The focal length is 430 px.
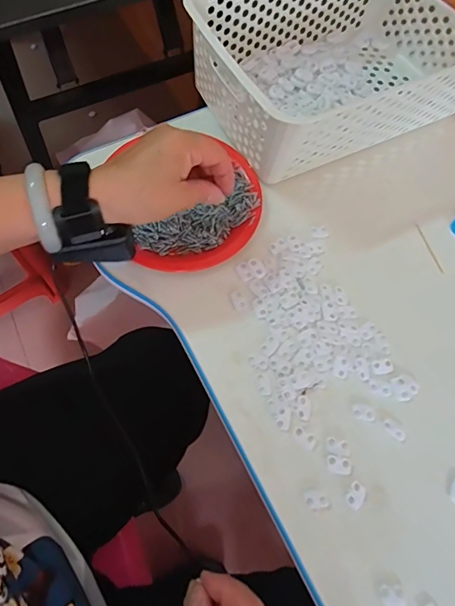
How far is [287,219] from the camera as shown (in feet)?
1.463

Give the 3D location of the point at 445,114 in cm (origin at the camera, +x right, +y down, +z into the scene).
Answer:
(24.6, -22.2, 50.5)

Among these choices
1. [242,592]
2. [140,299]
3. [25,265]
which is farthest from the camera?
[25,265]

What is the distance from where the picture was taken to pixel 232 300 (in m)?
0.407

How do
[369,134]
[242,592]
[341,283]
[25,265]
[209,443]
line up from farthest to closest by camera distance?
[209,443]
[25,265]
[369,134]
[341,283]
[242,592]

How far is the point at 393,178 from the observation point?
0.479 m

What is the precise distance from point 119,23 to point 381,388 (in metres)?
0.805

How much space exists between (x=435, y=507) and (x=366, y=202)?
0.272 meters

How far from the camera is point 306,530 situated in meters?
0.355

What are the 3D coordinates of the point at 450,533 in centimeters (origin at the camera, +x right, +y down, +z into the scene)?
(15.5, 15.9, 36.8)

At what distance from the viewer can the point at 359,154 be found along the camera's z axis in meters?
0.482

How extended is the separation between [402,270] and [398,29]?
12.91 inches

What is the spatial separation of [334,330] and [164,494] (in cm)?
67.6

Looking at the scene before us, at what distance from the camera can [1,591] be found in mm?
264

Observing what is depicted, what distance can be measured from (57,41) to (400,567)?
2.275 feet

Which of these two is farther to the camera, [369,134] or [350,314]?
[369,134]

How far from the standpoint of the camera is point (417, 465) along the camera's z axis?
1.257ft

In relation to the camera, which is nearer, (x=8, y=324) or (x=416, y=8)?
(x=416, y=8)

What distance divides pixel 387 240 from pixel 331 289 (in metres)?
0.085

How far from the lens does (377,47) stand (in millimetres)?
548

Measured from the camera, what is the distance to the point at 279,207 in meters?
0.449

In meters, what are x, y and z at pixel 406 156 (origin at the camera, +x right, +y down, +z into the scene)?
(0.194, -0.168, 0.489)

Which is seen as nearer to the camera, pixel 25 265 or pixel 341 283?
pixel 341 283
